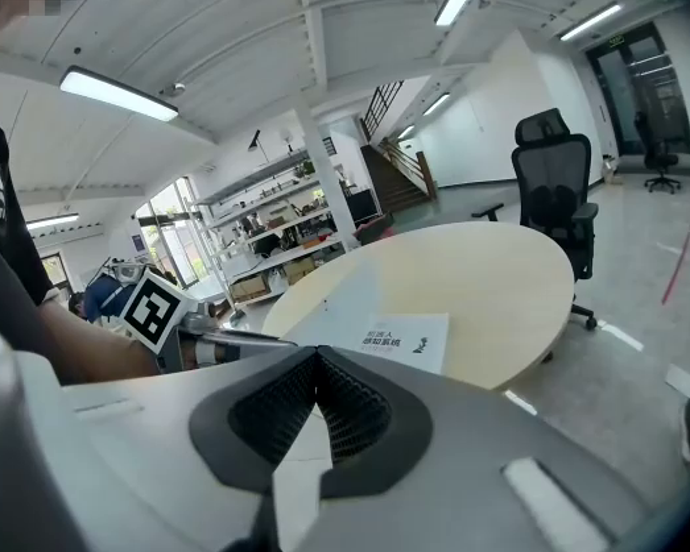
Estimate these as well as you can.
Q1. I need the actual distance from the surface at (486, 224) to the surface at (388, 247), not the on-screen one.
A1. 0.45 m or so.

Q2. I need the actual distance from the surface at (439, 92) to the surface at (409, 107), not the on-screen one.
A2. 0.89 m or so.

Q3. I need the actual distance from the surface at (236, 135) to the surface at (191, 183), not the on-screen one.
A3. 5.89 m or so.

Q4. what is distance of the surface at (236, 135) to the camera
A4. Roughly 2.35 m from the viewpoint.

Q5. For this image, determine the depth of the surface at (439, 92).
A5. Roughly 3.51 m from the viewpoint.

